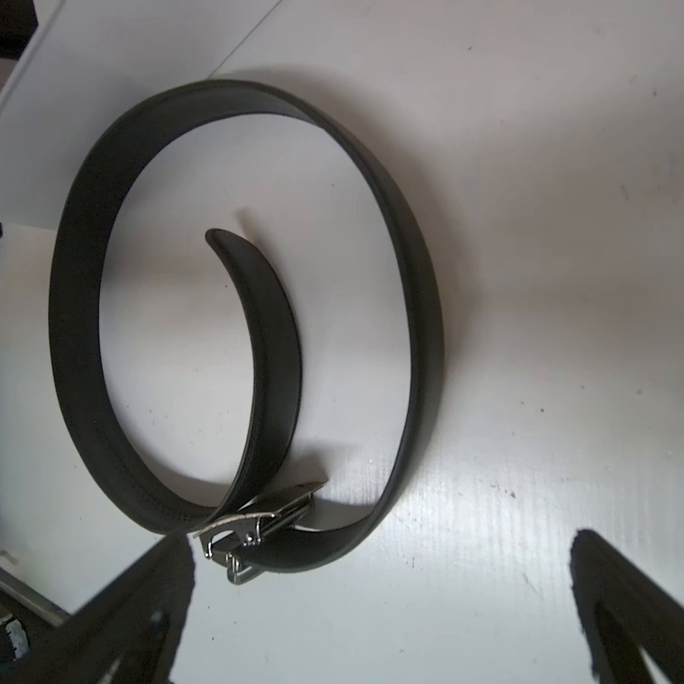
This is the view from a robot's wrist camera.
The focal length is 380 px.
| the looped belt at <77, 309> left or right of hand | Left. |
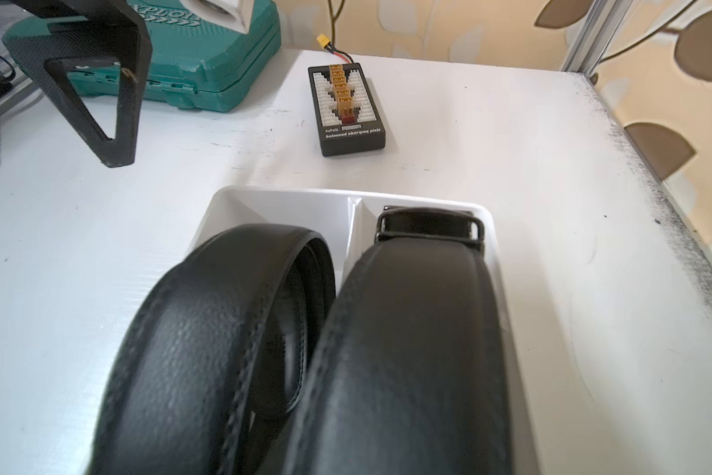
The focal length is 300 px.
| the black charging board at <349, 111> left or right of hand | Left. |
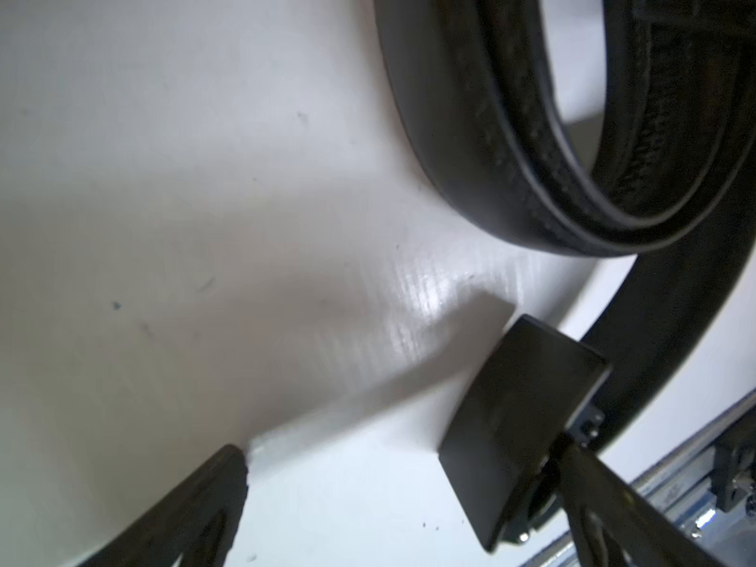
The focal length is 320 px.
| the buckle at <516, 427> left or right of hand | Right. |
